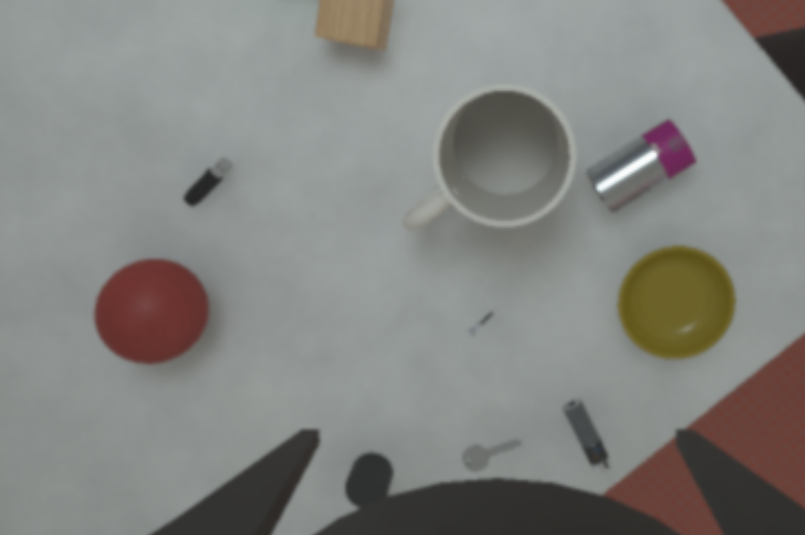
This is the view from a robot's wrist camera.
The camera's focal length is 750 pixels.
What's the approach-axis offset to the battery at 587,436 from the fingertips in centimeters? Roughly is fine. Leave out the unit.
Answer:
32
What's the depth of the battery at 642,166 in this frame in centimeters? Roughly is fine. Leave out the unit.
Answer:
46
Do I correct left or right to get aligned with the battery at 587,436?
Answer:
right
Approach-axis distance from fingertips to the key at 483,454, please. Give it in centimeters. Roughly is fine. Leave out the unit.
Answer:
33
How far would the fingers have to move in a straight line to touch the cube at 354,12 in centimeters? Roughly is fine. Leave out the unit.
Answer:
33
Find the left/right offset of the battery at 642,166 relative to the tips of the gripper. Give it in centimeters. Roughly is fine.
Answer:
right by 9
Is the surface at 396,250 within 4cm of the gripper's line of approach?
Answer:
no
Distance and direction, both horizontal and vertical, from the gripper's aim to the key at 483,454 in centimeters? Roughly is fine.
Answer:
left by 1 and down by 16
